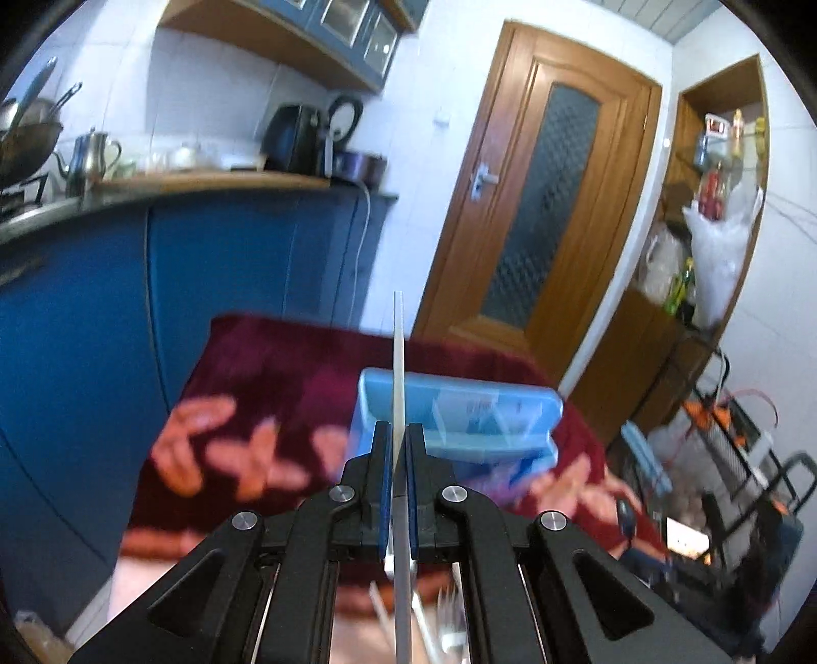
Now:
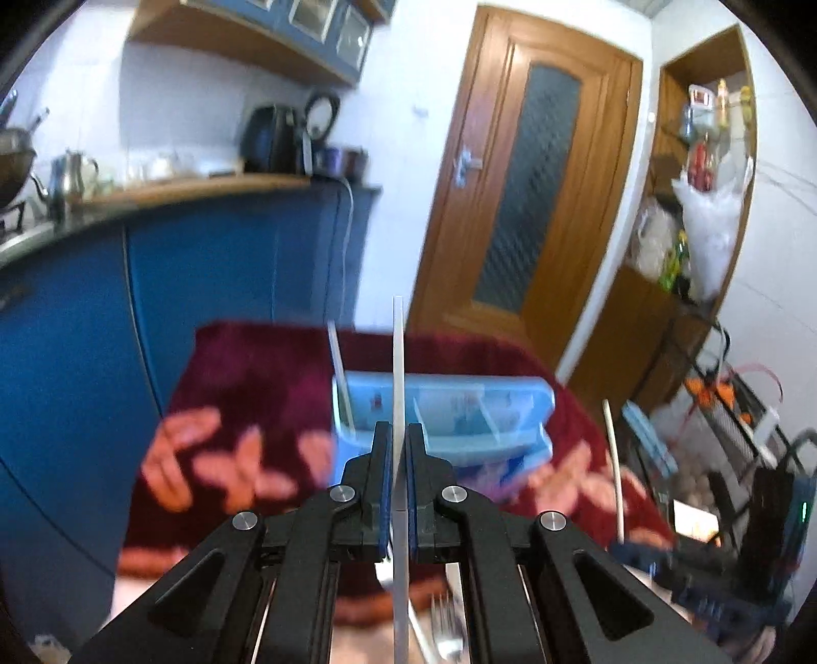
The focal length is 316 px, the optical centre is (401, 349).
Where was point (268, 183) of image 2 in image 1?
[288, 181]
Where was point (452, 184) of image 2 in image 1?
[467, 197]
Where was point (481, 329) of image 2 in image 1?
[486, 343]
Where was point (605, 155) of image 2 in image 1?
[619, 179]
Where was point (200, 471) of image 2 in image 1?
[213, 457]
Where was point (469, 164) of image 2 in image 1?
[485, 178]
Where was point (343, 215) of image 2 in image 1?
[359, 220]
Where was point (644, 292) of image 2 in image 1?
[649, 316]
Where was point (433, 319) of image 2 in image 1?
[439, 329]
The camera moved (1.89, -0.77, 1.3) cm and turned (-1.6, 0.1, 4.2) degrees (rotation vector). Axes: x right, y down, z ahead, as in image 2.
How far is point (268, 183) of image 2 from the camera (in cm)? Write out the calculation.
In image 1: (288, 181)
Lens distortion: too large to triangulate
Estimated depth ≈ 63.8 cm
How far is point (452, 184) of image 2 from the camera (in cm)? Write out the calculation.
In image 1: (467, 197)
Lens distortion: too large to triangulate
Estimated depth ≈ 128.2 cm
